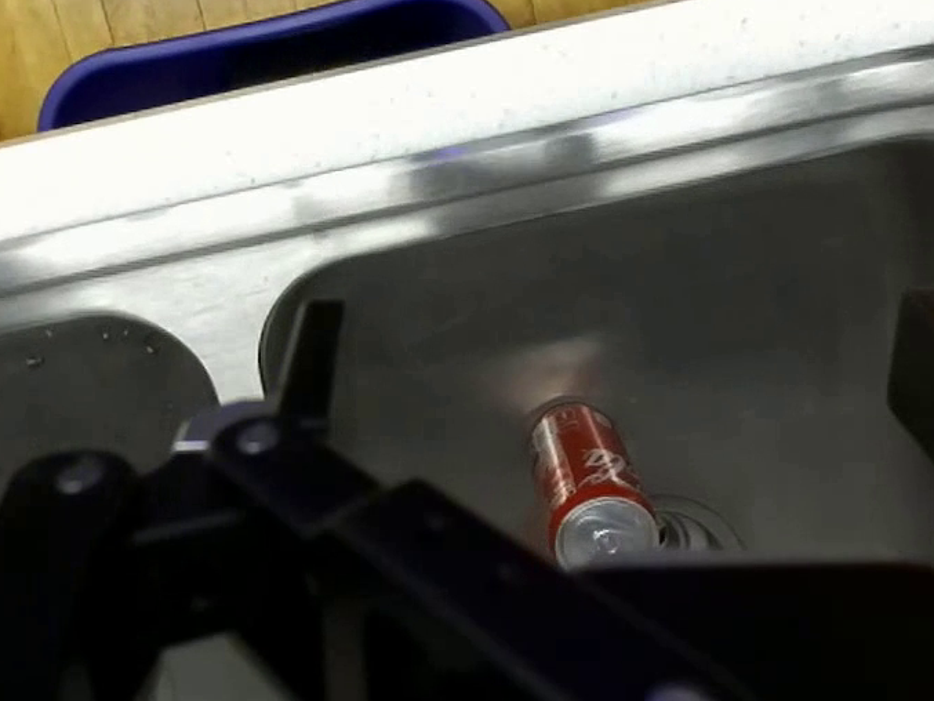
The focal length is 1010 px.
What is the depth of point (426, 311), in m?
0.574
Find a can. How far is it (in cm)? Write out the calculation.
Position in the image: (585, 480)
Edges: (537, 489), (633, 469)
Size in pixels = √((633 - 537)² + (489 - 469)²) = 98 px
Actual size ≈ 5.6 cm
Depth = focal length × actual size / size in pixels = 1010 × 5.6 / 98 = 57.7 cm
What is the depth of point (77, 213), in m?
0.422
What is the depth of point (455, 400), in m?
0.591
